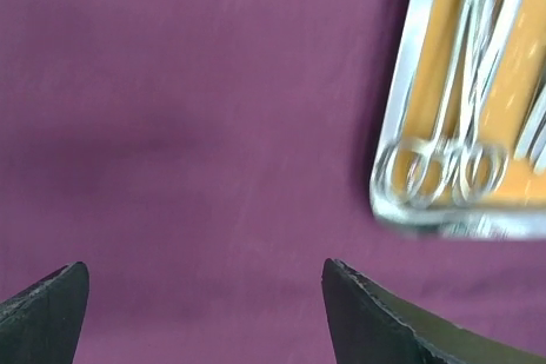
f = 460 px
jaw tip to the tray at column 400, row 115 distance: 0.13 m
